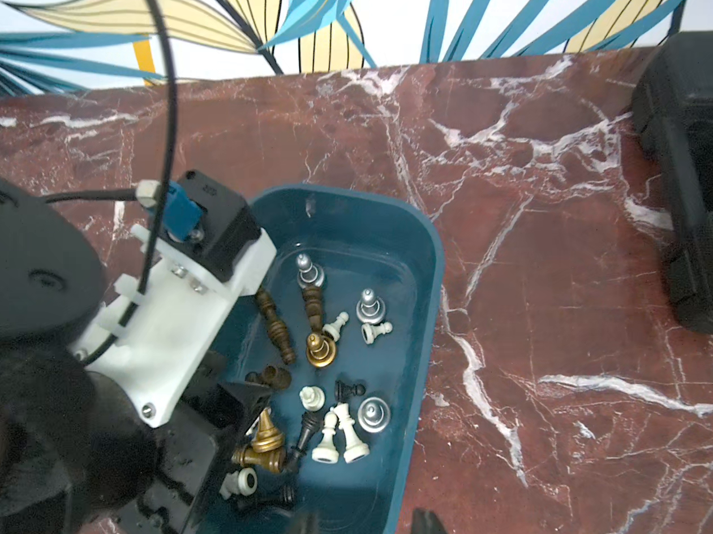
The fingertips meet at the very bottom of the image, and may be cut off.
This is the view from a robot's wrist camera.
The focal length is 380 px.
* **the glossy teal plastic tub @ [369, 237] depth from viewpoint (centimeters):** 33.9
